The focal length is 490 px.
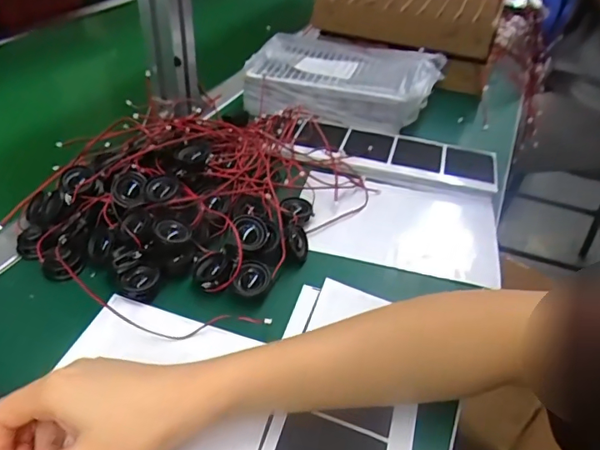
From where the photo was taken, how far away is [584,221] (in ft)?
5.113

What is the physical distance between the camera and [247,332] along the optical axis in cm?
34.2

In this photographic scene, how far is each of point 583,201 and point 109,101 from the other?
1334 mm

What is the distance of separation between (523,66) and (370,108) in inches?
14.99

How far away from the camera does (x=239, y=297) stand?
361 millimetres

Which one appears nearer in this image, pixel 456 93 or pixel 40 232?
pixel 40 232

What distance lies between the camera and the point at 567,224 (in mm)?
1550

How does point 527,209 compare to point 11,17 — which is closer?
point 11,17

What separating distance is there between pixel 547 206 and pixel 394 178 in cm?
118.1

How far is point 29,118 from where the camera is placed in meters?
0.856

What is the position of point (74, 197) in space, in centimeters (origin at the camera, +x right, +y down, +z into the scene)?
(-18.7, -2.2, 39.4)

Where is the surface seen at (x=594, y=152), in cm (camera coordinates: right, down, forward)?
(62.0, -15.4, 107.2)

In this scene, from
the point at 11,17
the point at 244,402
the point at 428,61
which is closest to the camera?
the point at 244,402

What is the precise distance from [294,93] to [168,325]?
32.8 centimetres

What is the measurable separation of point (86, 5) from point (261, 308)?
825 millimetres

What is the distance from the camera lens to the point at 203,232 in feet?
1.310

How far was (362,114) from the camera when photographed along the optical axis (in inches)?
22.00

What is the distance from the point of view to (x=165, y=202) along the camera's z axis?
38.3cm

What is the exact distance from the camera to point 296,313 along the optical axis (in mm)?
385

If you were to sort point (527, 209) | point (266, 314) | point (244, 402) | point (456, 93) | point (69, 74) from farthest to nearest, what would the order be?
1. point (527, 209)
2. point (69, 74)
3. point (456, 93)
4. point (266, 314)
5. point (244, 402)

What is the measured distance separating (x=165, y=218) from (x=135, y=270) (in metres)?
0.047

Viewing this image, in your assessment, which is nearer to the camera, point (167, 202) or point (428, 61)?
point (167, 202)

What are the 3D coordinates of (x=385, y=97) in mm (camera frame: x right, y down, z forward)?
(92, -139, 537)
